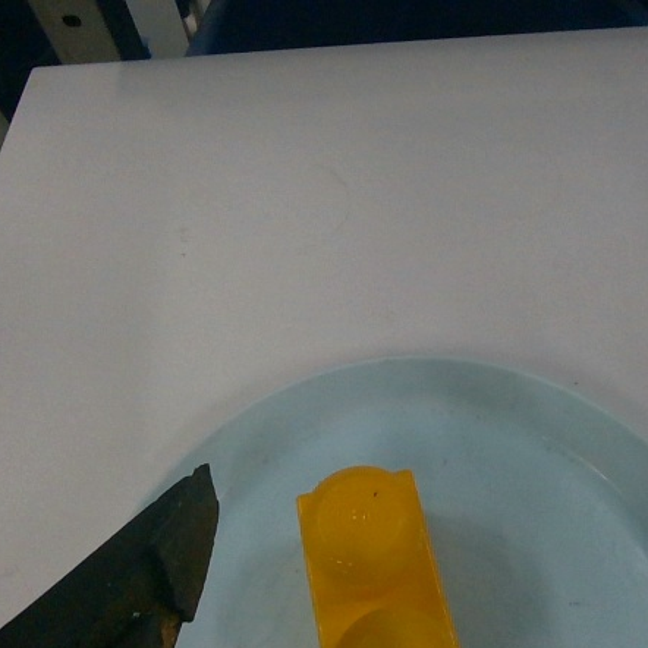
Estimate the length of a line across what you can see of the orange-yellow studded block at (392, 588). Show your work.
Real size ≈ 2.9 cm
Edge pixels: (312, 602), (440, 580)
Size in the image = √((440 − 312)² + (602 − 580)²) = 130 px
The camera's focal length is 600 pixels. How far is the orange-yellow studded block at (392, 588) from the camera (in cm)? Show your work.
Distance = focal length × real size ÷ size in the image = 600 × 2.9 ÷ 130 = 13.4 cm
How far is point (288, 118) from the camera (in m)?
0.301
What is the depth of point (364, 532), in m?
0.124
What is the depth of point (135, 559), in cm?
7.7
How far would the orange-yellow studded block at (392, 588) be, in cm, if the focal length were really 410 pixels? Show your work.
Distance = focal length × real size ÷ size in the image = 410 × 2.9 ÷ 130 = 9.1 cm
